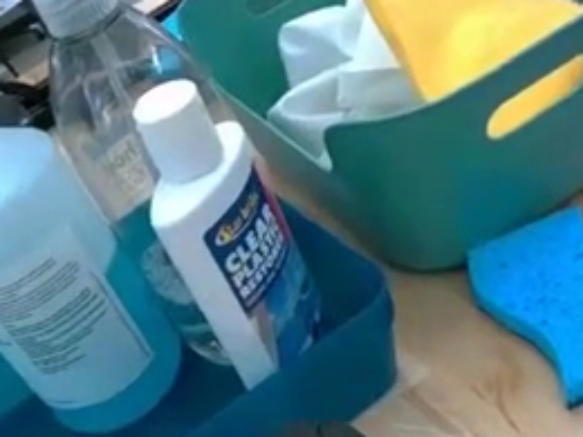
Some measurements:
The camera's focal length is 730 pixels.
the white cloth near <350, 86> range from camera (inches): 16.8
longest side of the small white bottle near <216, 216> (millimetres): 132
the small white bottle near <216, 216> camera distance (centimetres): 28.3
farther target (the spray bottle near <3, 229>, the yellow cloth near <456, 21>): yellow cloth
